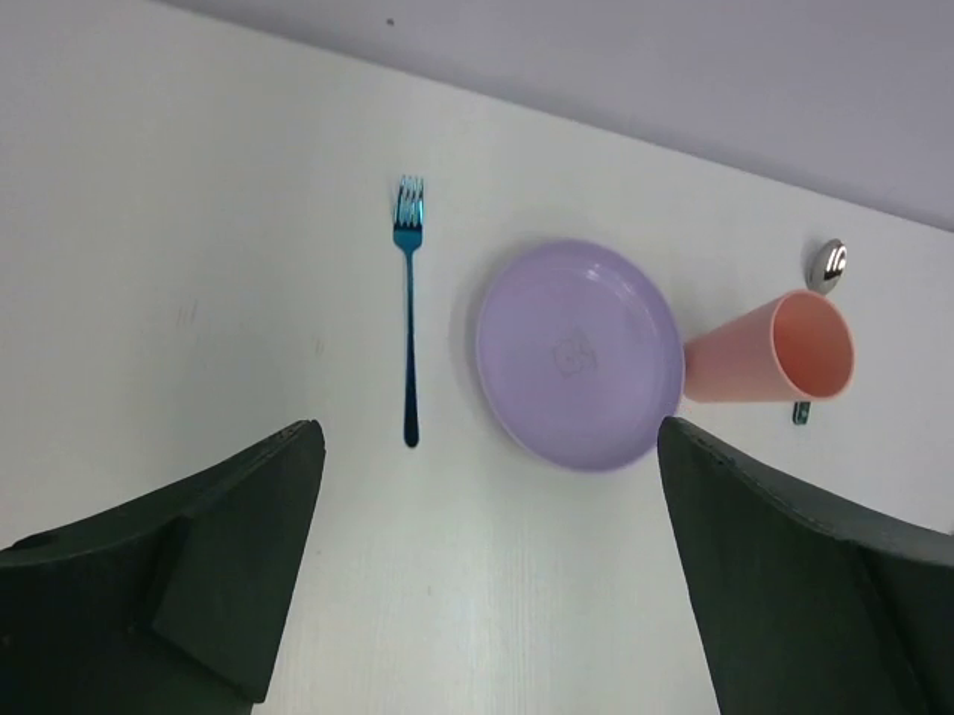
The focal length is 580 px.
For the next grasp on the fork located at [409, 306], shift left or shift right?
Confirmed: left.
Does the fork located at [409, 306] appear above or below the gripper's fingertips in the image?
The fork located at [409, 306] appears above the gripper's fingertips in the image.
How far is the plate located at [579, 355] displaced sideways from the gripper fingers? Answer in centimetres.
From here, 7.9 cm to the right.
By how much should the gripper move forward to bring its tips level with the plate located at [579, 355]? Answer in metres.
Around 0.250 m forward.
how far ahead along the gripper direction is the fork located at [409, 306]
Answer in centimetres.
24.9 cm ahead.
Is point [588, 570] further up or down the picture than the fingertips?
Point [588, 570] is further down in the picture.
